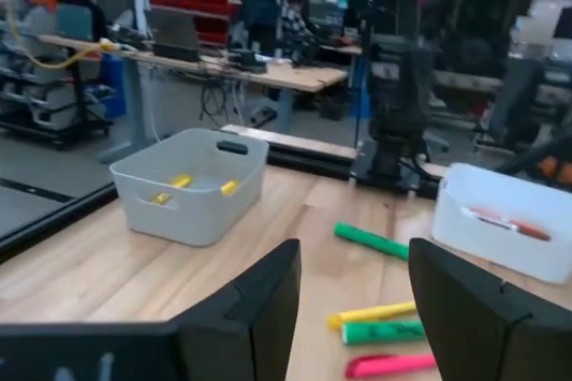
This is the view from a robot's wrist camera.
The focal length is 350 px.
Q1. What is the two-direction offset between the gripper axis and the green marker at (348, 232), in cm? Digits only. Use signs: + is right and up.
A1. 1.9, -15.2

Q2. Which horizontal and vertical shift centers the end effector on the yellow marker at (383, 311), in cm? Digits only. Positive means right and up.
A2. 4.8, -17.8

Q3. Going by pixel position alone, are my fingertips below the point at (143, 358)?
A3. no

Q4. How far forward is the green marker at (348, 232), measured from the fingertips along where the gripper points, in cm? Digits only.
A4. 33.1

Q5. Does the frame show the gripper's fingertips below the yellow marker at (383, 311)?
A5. no

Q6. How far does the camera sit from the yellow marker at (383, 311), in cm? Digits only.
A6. 35.7

